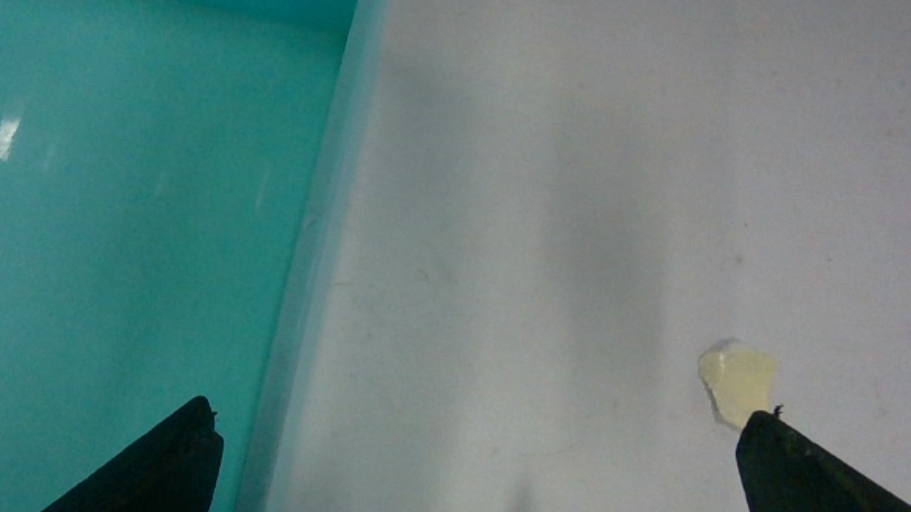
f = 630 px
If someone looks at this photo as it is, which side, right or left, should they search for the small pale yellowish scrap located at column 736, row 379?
right
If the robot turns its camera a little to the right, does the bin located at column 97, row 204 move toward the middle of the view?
no
